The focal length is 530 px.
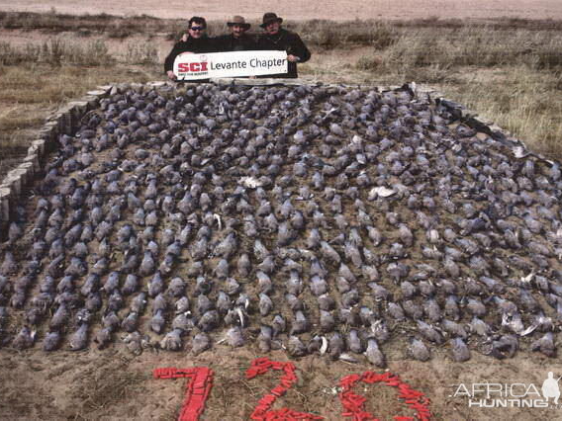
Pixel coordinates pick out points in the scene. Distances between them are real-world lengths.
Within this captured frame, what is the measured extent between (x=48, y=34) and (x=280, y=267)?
714 inches

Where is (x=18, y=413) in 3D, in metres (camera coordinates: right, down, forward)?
(-2.11, 1.63, 4.23)

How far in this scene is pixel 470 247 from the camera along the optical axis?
5.83 m

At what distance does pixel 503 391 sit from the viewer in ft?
14.9

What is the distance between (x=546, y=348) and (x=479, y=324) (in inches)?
24.7

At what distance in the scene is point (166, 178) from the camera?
21.4 ft

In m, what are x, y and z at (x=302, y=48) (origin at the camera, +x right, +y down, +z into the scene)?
(0.37, -2.83, 9.18)

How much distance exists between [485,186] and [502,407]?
3.17 meters

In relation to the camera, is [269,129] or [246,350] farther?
[269,129]

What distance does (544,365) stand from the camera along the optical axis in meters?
4.82

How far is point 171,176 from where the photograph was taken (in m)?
6.51

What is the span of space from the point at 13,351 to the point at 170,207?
221 centimetres

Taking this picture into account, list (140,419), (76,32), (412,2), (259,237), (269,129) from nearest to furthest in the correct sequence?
(140,419)
(259,237)
(269,129)
(76,32)
(412,2)

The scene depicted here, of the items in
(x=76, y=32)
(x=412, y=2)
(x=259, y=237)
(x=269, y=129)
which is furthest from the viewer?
(x=412, y=2)

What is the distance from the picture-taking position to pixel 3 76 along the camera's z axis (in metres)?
13.7

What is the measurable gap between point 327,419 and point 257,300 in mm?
1452

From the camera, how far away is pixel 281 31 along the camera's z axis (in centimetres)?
901

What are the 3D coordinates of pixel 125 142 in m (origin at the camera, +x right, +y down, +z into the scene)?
(-2.11, -0.92, 7.13)

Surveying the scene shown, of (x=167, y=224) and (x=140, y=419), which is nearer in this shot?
(x=140, y=419)

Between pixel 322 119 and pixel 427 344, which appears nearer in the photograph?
pixel 427 344

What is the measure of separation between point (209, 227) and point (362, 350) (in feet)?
7.17

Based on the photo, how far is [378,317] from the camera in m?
5.12

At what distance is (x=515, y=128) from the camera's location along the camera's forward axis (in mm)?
10178
